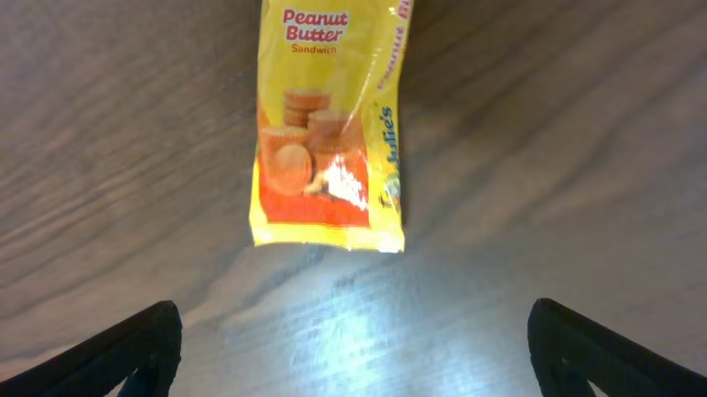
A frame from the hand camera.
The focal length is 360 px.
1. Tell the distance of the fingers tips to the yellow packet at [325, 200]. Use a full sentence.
The gap from the gripper tips to the yellow packet is around 5.8 cm.
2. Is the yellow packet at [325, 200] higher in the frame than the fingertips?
Yes.
